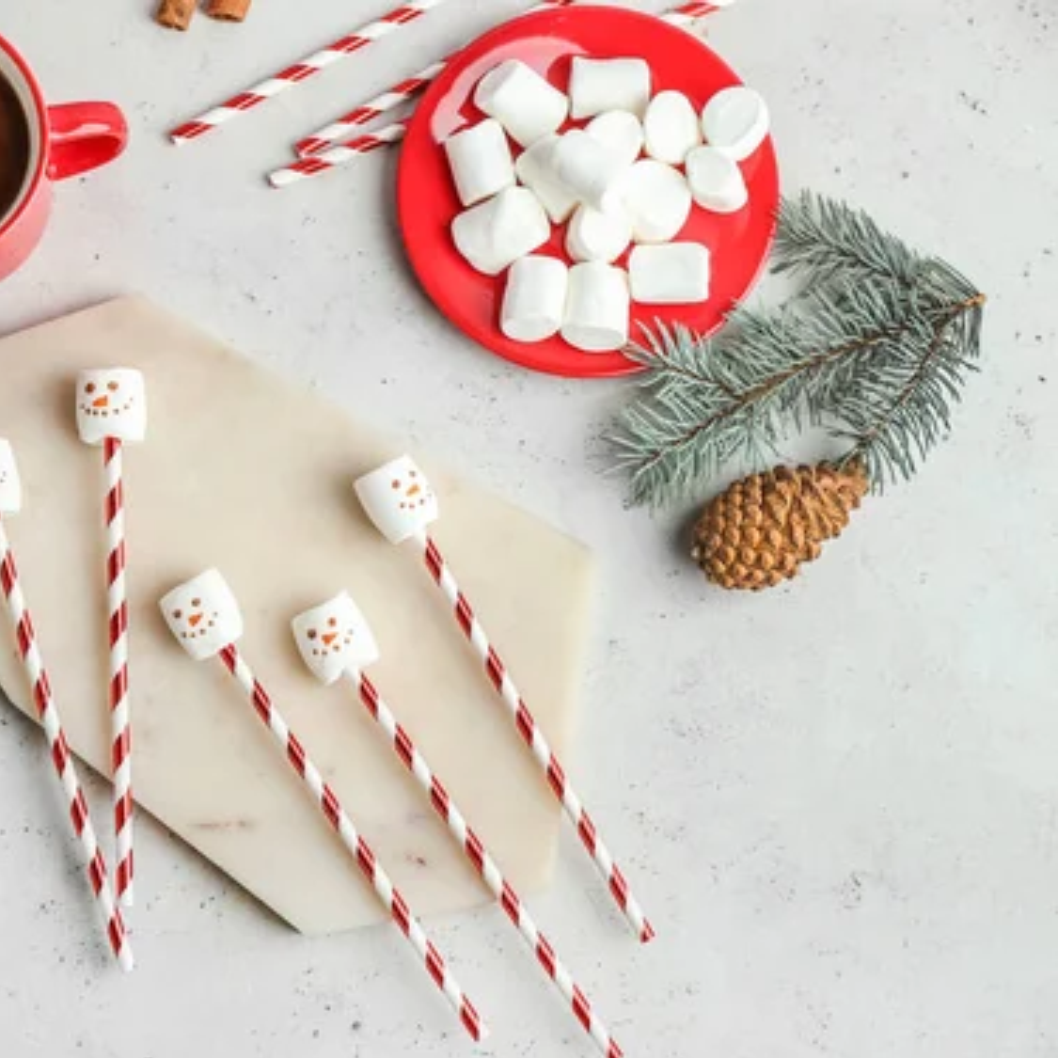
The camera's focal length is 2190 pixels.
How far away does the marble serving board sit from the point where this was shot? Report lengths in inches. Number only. 32
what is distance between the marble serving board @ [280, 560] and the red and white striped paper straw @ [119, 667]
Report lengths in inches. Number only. 3
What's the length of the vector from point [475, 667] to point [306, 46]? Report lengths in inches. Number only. 10
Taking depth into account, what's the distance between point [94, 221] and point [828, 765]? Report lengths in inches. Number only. 13
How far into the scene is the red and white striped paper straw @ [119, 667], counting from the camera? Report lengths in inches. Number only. 32
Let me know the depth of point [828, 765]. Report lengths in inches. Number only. 32
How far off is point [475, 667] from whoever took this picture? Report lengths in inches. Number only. 32
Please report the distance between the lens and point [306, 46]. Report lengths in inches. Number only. 33
